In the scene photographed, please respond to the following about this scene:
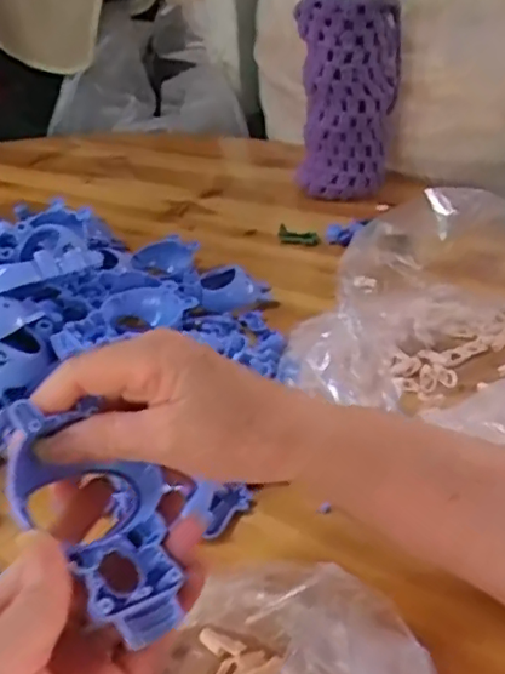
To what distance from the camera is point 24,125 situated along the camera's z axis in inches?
54.69

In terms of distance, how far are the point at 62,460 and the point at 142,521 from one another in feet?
0.14

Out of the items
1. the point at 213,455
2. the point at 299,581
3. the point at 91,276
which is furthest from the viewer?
the point at 91,276

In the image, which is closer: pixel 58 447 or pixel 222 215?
pixel 58 447

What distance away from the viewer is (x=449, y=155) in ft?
2.73

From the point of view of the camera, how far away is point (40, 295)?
0.55 meters

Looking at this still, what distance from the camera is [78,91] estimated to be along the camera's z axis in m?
1.13

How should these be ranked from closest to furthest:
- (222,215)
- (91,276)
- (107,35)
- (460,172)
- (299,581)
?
1. (299,581)
2. (91,276)
3. (222,215)
4. (460,172)
5. (107,35)

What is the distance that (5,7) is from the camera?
110.1 cm

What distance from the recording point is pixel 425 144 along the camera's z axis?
833mm

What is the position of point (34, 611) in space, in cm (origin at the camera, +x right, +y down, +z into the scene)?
(-7.3, 9.2, 24.3)

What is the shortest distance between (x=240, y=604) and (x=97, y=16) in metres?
1.07

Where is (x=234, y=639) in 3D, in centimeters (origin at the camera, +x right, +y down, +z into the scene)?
(-0.9, 14.5, 34.5)

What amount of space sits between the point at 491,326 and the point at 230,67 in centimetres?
95.9

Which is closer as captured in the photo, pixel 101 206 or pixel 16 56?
pixel 101 206

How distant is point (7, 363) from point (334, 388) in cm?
23.1

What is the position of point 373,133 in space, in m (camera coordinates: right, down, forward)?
(0.130, -0.217, 0.743)

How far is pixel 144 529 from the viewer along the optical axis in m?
0.29

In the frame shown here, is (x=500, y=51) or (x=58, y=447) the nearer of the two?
(x=58, y=447)

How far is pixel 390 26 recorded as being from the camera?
0.71 metres

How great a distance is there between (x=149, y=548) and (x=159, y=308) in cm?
28.2

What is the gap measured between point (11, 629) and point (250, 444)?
106 millimetres

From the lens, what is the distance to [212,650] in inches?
13.45
